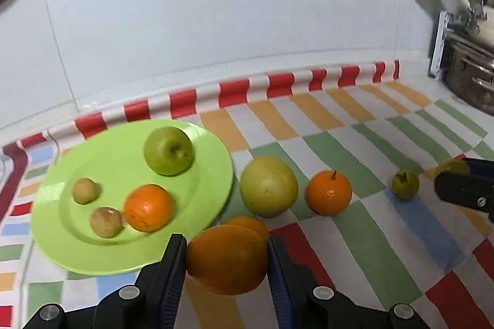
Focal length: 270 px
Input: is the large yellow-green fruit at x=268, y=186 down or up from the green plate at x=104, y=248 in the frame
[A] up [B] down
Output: A
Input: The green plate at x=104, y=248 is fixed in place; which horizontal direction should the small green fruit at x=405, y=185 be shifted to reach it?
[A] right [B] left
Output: B
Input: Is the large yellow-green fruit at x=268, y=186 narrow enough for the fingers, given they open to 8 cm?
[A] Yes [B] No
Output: A
